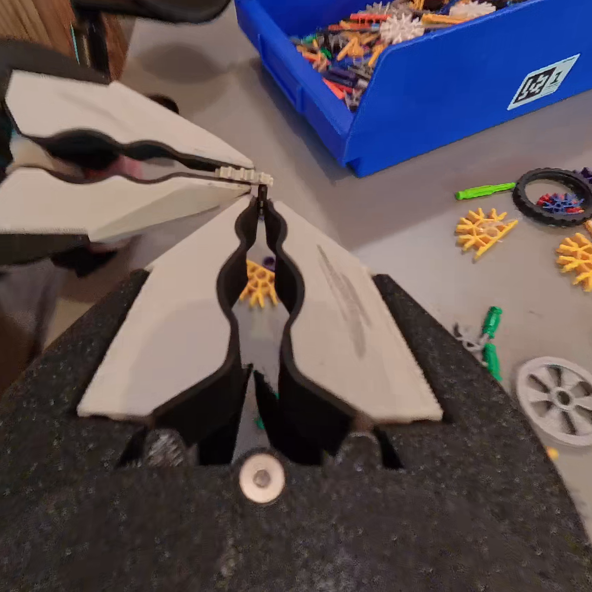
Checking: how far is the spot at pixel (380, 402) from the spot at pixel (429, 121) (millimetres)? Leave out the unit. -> 218
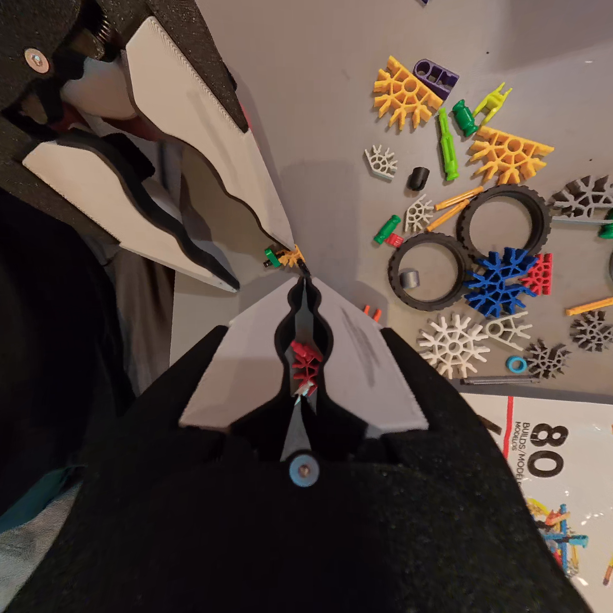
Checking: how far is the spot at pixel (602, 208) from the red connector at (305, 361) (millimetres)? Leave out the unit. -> 180
